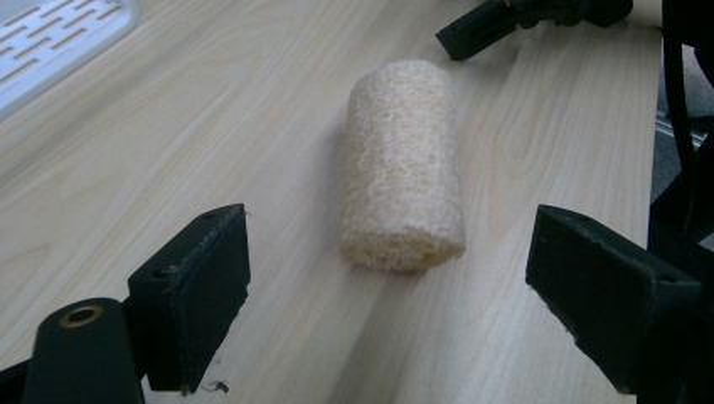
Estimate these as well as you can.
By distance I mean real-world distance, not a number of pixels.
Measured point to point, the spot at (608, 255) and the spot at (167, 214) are 16.1 cm apart.
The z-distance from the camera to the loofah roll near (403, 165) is 12.8 cm.
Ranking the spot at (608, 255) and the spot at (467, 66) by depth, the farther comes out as the spot at (467, 66).
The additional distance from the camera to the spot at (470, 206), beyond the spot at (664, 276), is 11.5 cm.
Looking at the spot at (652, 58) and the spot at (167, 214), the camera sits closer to the spot at (167, 214).
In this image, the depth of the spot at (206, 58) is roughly 21.2 cm.
